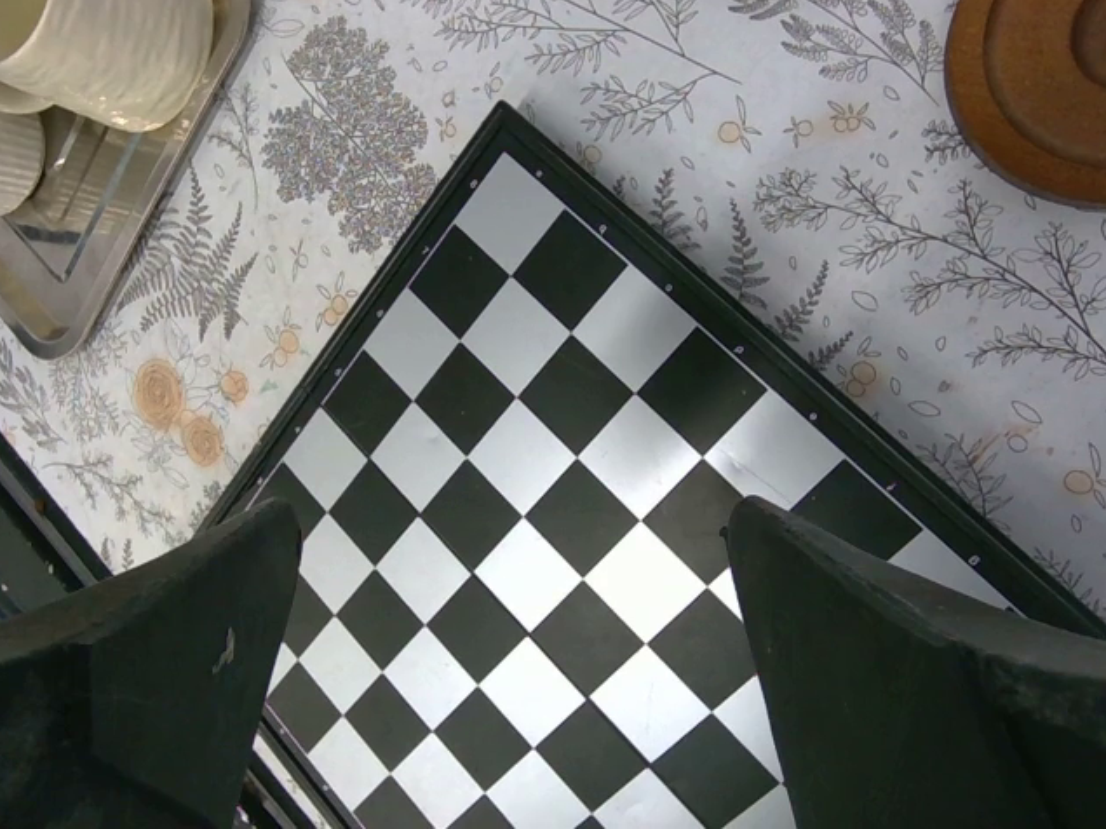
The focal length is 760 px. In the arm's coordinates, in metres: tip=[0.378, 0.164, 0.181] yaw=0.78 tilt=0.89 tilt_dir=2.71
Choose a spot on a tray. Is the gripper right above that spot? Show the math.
Tray: pixel (40, 255)
Where the gripper would land: (677, 442)
Error right in the picture ≈ -0.389 m
Error up in the picture ≈ 0.100 m
Picture right, in the arm's axes = (cos(yaw), sin(yaw)) = (cos(0.78), sin(0.78)) = (0.711, 0.703)
Picture up, in the arm's axes = (-sin(yaw), cos(yaw)) = (-0.703, 0.711)
Move = error right · picture right + error up · picture up = -0.389 · (0.711, 0.703) + 0.100 · (-0.703, 0.711) = (-0.347, -0.202) m
Goal = tip + move = (0.378, 0.164) + (-0.347, -0.202) = (0.031, -0.038) m
Distance to move = √((-0.347)² + (-0.202)²) = 0.402 m
Lined up (within 0.02 m)? 0.402 ≥ 0.02, so no
